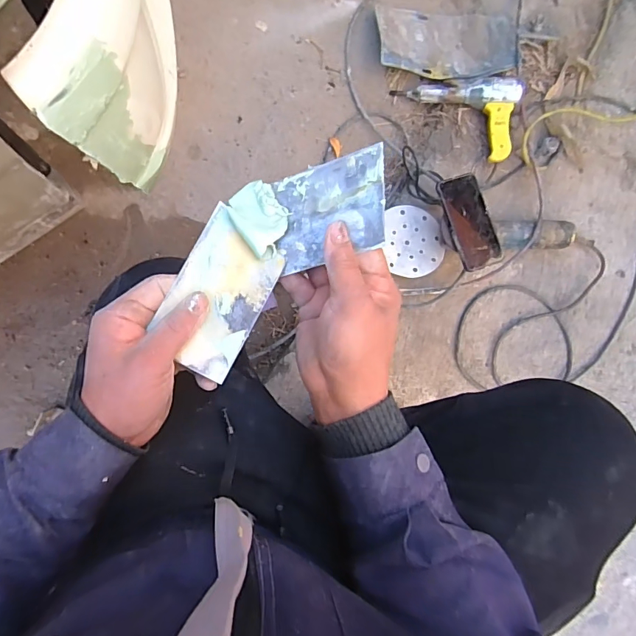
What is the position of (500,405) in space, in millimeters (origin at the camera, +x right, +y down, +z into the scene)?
(169, 81, 420)

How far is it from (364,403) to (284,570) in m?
0.128

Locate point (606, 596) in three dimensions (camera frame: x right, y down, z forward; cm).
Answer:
(55.8, 54.0, 89.7)

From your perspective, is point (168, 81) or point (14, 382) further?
point (14, 382)

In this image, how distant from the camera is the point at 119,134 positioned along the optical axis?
335 mm

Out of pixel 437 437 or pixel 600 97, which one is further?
pixel 600 97

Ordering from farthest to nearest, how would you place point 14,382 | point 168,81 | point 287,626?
point 14,382
point 168,81
point 287,626

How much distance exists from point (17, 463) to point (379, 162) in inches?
13.36

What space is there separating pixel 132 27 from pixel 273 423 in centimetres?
35.3

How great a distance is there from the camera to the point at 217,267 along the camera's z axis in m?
0.360

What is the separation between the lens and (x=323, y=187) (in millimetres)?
343

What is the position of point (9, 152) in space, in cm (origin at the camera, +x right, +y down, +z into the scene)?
(-19.5, -10.4, 26.5)

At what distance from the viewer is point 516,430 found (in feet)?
1.281

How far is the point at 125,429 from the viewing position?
31.3 centimetres

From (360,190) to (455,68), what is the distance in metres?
0.729

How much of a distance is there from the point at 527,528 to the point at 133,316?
0.357 meters

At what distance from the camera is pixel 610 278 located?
910mm

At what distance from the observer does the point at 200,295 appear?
34.6 centimetres

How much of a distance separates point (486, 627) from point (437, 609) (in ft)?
0.114

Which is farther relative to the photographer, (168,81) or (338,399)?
(168,81)

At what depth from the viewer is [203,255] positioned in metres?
0.360

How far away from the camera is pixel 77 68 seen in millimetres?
263

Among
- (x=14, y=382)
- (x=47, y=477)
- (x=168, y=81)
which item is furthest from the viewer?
(x=14, y=382)
